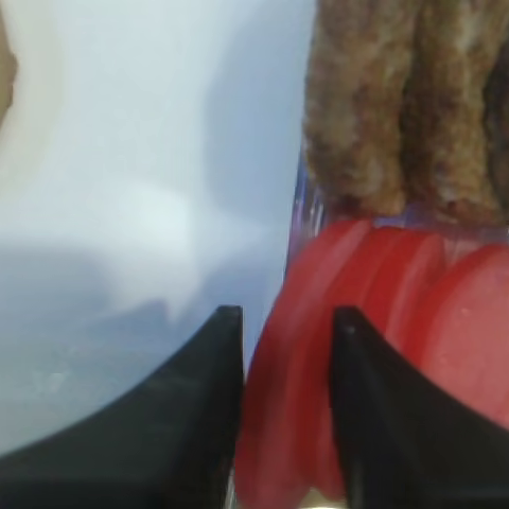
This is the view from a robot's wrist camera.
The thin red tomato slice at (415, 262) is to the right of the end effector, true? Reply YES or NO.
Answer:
YES.
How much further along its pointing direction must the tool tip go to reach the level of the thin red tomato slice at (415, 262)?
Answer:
It's 1.9 centimeters.
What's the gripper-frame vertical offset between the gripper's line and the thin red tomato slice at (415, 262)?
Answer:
Around 1.2 centimeters up, I think.
